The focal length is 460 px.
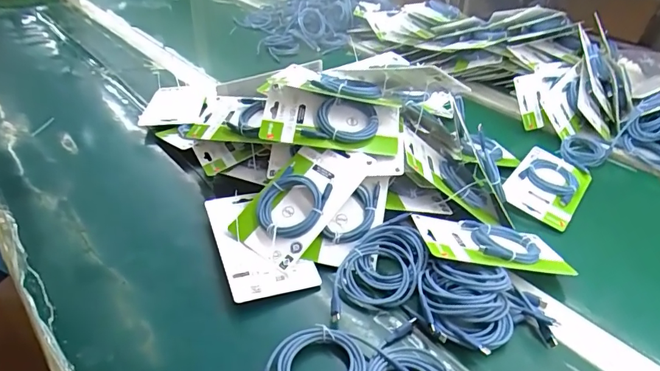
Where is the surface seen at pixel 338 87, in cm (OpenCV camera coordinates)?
(1.1, -12.9, 61.2)

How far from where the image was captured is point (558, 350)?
0.468 m

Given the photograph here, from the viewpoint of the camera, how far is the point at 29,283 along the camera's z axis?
1.671ft

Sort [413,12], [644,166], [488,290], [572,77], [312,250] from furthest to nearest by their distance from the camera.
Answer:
[413,12] → [572,77] → [644,166] → [312,250] → [488,290]

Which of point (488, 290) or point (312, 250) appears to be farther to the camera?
point (312, 250)

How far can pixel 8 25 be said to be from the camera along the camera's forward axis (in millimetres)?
1354

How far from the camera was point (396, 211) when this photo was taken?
0.594m

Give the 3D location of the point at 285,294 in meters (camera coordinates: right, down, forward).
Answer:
(-0.049, 0.121, 0.513)

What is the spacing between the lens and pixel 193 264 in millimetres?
559

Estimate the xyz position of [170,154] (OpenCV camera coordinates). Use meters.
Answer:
(-0.257, -0.051, 0.748)

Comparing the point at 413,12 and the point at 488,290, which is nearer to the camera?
the point at 488,290

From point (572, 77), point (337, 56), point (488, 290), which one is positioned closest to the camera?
point (488, 290)

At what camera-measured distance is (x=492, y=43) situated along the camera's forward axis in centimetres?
95.7

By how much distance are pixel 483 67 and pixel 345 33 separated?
1.416ft

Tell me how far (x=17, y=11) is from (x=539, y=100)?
143.3 centimetres

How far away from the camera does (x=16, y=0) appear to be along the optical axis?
1.384m

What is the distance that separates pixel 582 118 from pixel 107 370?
2.829 feet

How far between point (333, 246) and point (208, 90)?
484 millimetres

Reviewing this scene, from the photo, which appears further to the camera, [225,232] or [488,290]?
[225,232]

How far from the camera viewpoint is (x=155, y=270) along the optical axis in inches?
22.01

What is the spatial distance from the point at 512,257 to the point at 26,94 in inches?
44.80

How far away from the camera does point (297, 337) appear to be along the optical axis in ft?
1.496

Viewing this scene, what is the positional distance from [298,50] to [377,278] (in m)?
0.876
